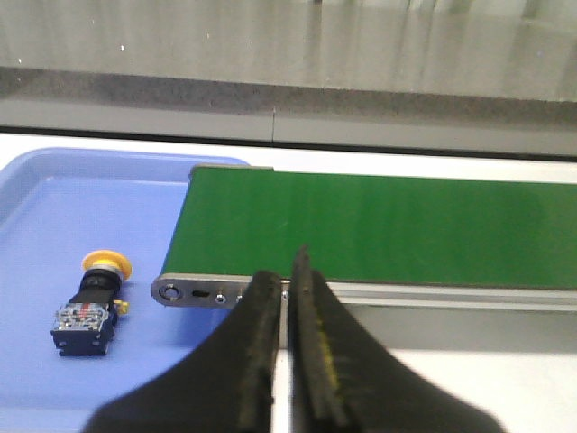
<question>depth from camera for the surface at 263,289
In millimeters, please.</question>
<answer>105</answer>
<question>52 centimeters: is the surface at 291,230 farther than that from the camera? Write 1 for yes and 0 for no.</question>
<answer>0</answer>
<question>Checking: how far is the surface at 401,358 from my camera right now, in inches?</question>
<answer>14</answer>
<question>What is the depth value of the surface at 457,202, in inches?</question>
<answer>16</answer>
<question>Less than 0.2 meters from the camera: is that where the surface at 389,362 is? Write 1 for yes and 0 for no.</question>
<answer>1</answer>
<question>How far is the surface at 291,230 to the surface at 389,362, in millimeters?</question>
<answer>280</answer>
